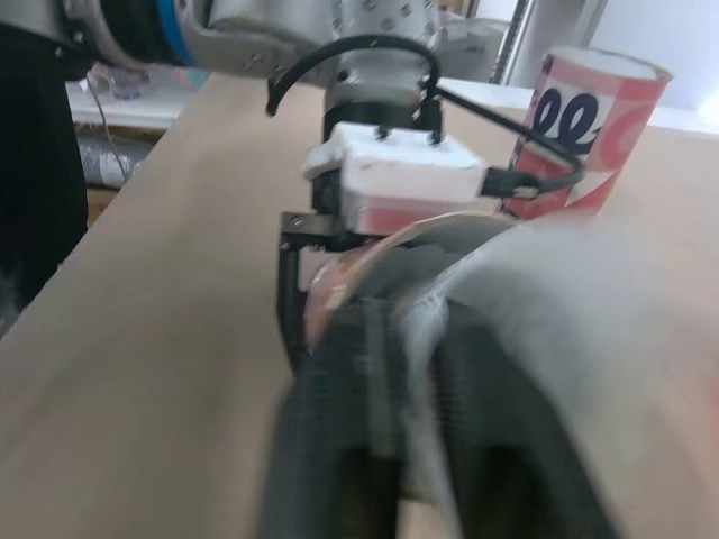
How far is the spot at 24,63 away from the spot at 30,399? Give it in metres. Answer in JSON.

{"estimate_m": 0.197}

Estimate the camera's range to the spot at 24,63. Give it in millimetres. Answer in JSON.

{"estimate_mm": 261}

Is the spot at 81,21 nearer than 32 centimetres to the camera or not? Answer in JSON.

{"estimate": true}

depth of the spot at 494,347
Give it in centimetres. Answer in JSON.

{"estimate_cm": 7.2}

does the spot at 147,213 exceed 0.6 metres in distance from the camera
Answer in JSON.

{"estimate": false}

